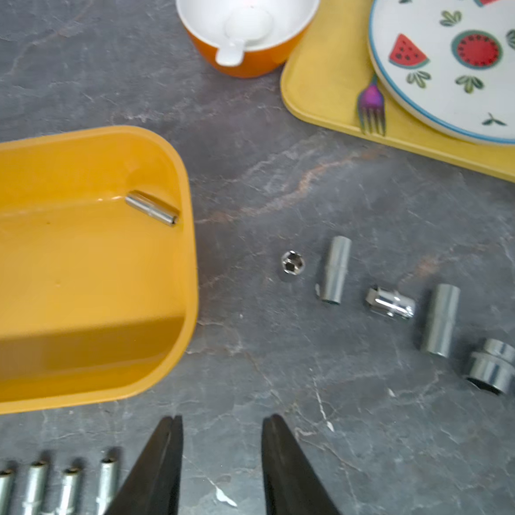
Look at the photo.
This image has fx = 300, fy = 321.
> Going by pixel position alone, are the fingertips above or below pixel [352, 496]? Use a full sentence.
The fingertips appear above pixel [352, 496] in the picture.
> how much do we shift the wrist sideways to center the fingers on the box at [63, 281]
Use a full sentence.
To be in line with the box at [63, 281], the fingertips should slide 0.132 meters to the left.
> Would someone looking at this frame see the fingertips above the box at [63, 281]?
No.
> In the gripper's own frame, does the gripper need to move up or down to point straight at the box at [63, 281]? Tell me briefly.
Shift down.
